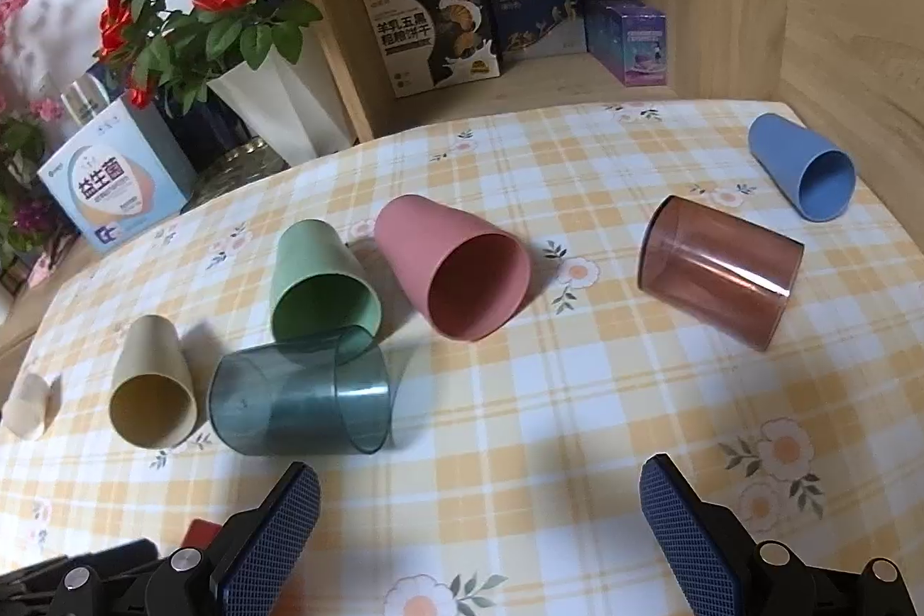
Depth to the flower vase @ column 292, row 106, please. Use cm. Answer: ~43.4 centimetres
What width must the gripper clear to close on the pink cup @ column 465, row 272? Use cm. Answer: ~6.3 centimetres
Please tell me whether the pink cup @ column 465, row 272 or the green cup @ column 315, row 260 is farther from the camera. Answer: the pink cup
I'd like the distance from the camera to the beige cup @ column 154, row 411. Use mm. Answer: ~284 millimetres
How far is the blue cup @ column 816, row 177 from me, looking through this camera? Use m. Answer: ~0.290 metres
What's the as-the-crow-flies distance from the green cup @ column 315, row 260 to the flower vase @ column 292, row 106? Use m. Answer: ~0.323 metres
